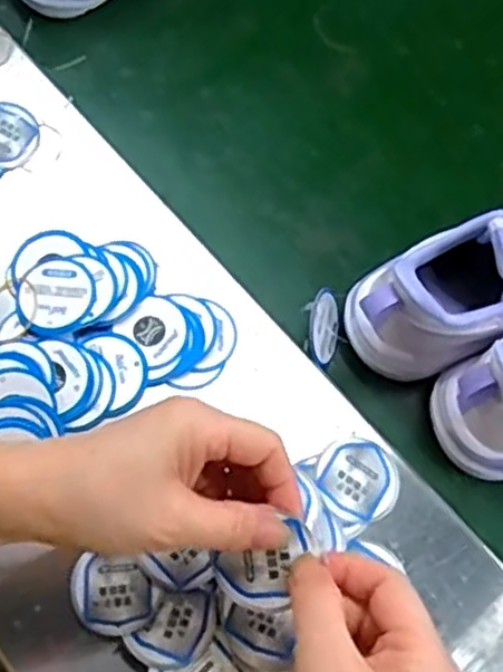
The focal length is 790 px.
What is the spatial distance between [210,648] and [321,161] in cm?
34.4

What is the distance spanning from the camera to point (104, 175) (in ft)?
1.72

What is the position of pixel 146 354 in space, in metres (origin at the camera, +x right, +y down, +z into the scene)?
(-0.063, 0.010, 0.472)

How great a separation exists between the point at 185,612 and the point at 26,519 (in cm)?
13.0

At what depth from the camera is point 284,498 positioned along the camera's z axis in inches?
14.21

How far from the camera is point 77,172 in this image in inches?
20.45

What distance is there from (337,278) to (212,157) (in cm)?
12.9

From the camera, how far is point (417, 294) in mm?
445

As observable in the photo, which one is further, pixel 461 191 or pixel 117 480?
pixel 461 191

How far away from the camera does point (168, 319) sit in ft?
1.58

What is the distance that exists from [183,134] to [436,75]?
21.5 cm

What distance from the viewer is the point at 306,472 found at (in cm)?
46.4

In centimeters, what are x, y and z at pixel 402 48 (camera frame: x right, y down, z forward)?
(12.2, -23.4, 63.2)

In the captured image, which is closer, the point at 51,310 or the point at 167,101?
the point at 51,310

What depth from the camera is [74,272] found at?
48.2 centimetres

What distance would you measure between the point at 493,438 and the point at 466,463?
0.096ft

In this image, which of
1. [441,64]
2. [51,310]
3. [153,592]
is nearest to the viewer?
[153,592]

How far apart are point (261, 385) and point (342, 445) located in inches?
2.31

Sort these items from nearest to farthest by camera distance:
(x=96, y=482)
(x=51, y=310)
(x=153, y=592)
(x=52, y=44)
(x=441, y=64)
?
(x=96, y=482) < (x=153, y=592) < (x=51, y=310) < (x=52, y=44) < (x=441, y=64)

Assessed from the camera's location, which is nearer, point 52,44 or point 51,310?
point 51,310

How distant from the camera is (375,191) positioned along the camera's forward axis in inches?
22.86

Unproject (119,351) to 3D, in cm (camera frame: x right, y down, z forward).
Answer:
(-7.9, 0.8, 46.8)

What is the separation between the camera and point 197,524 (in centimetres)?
33.1
